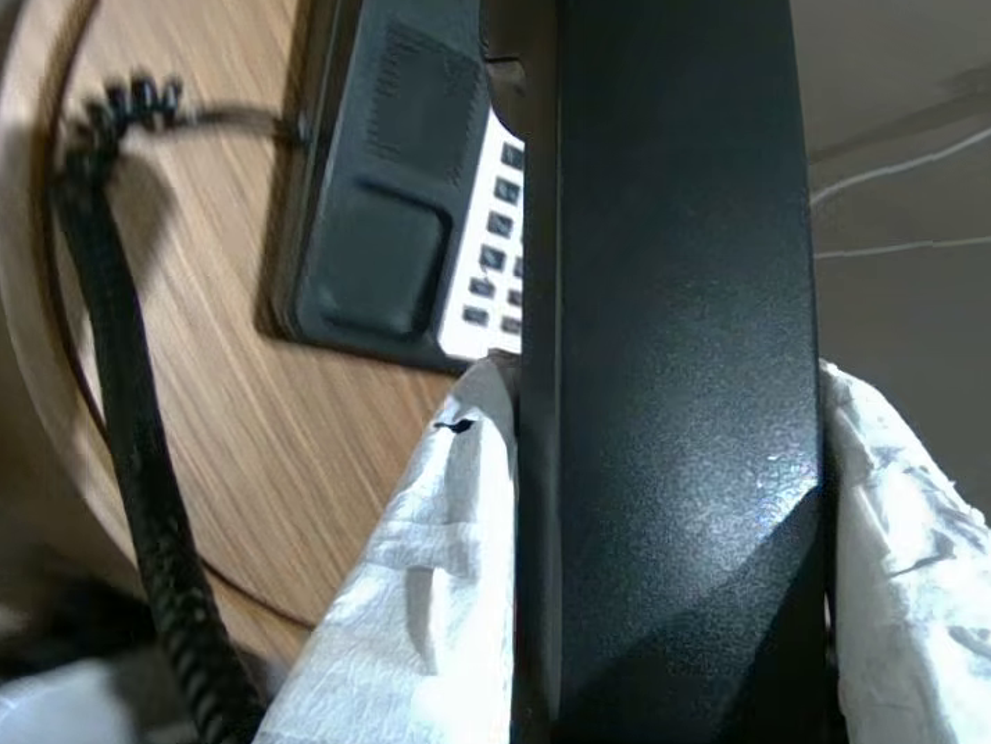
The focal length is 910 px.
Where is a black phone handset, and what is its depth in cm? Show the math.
Location: (675, 336)
Endpoints: (558, 405), (816, 405)
Size in pixels = 816 - 558 = 258 px
Actual size: about 2.9 cm
Distance from the camera = focal length * actual size / size in pixels = 910 * 2.9 / 258 = 10.2 cm
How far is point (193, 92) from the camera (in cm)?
34.7
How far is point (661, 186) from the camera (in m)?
0.10
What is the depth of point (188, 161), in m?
0.35
